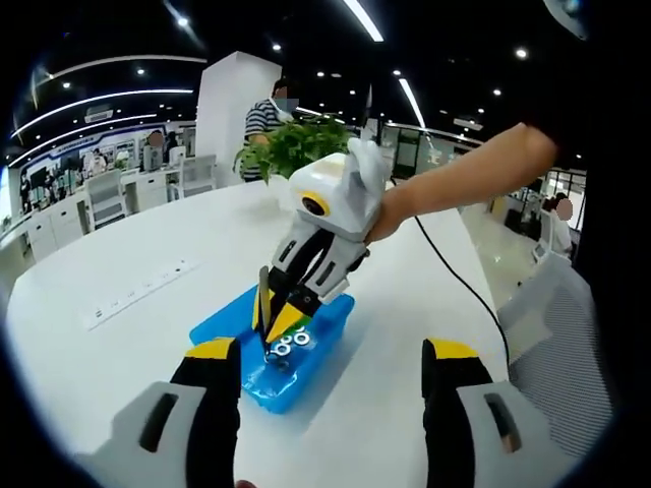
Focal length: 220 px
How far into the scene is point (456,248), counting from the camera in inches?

22.3

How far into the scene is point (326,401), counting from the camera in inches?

7.1

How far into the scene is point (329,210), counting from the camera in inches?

6.7

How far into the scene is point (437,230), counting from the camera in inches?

27.5

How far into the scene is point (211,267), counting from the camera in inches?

14.8

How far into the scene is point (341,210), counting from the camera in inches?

6.5

